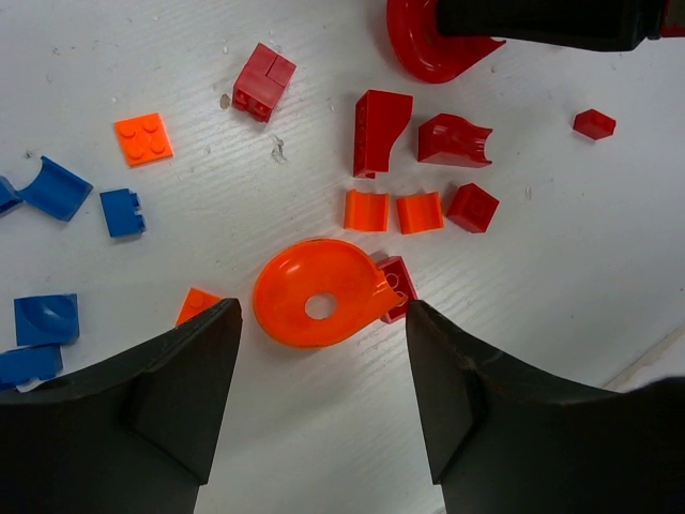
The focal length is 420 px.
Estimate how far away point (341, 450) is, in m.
0.177
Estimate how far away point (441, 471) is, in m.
0.106
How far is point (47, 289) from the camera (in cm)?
14.6
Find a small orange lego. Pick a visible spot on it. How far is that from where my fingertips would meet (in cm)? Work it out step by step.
Where the fingertips would meet: at (328, 308), depth ~ 14.9 cm
Small orange lego: at (141, 134), depth ~ 15.2 cm
Ahead = object depth - fingertip depth = 15.2 - 14.9 = 0.3 cm
Right of the fingertips ~ -6.8 cm
Down from the fingertips ~ -6.3 cm
Total distance = sqrt(ahead**2 + right**2 + down**2) = sqrt(0.3**2 + (-6.8)**2 + (-6.3)**2) = 9.3 cm
